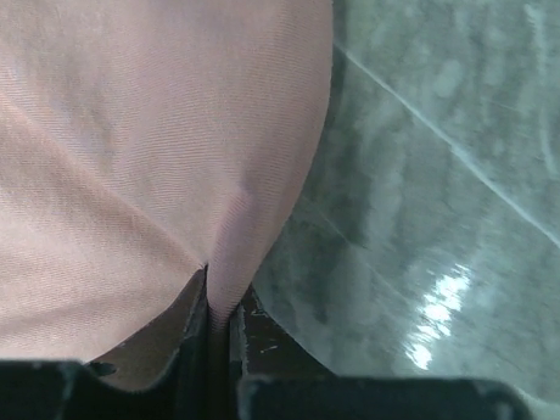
**How far is the spot at pixel (33, 141) from me, looking through this camera?**
154mm

**Work out how far the spot at pixel (511, 342) is from the camera's viewpoint.**
144mm

**Give an estimate of the distance between the spot at pixel (33, 141) and the spot at pixel (63, 45).**
33mm

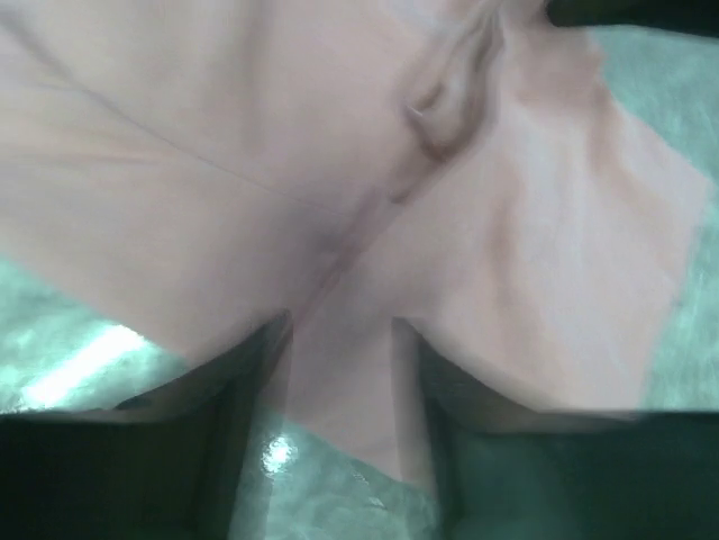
**How far is the spot at pixel (321, 370) from me, looking through this camera?**
211mm

**Work out how far the spot at pixel (524, 68) is from the camera's viewpoint.**
251mm

**Give an estimate of the distance between the spot at pixel (287, 482) and the spot at pixel (524, 68).**
256mm

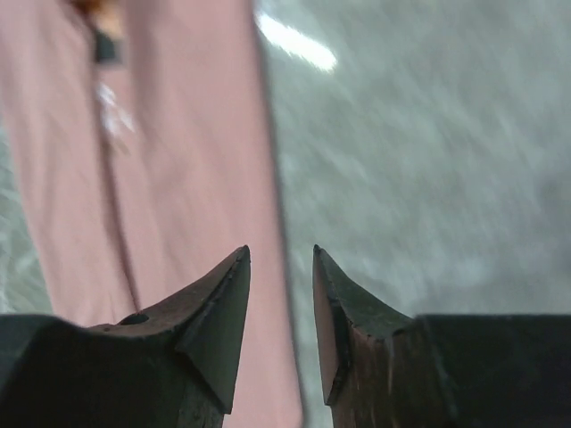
**How far is the spot at pixel (26, 256) from me, looking through this camera?**
344mm

**Work out how far the spot at pixel (86, 117) is from the camera's viewpoint.**
277mm

**Give an estimate of the distance between the spot at pixel (26, 256) and the spot at pixel (199, 15).**
290mm

